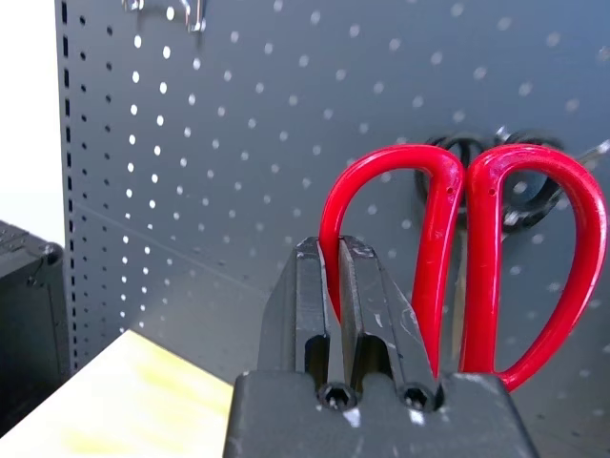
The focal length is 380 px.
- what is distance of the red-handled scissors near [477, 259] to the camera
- 10.1 cm.
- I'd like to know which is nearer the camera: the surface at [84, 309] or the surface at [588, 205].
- The surface at [588, 205].
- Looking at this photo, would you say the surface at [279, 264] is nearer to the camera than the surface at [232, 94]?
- No.
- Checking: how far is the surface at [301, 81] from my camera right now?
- 23.0 cm.
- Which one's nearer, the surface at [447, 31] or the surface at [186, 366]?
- The surface at [447, 31].
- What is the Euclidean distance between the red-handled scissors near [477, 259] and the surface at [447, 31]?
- 14.7 cm.
